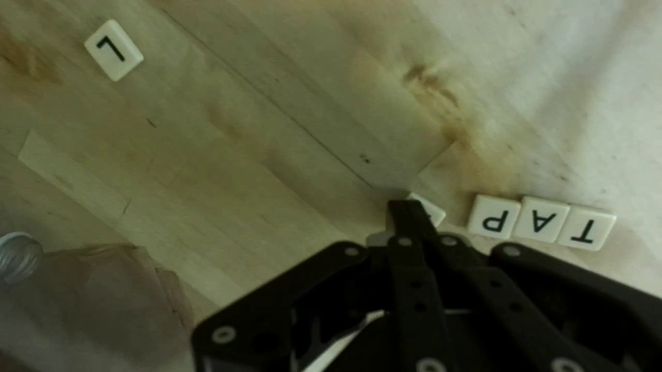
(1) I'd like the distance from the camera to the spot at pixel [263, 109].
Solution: 16.6 centimetres
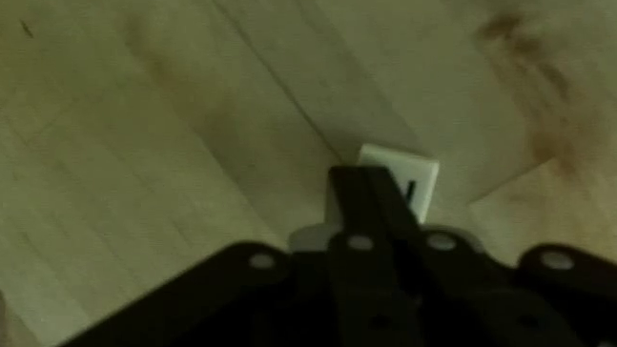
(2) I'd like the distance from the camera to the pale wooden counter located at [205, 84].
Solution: 17.9 centimetres
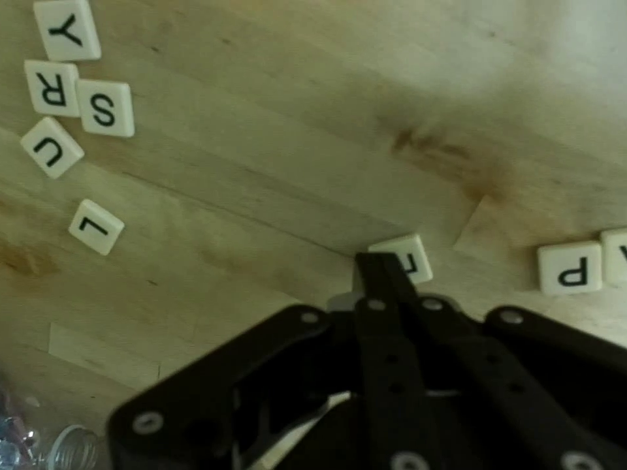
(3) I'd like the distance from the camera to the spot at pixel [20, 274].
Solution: 21.7 centimetres
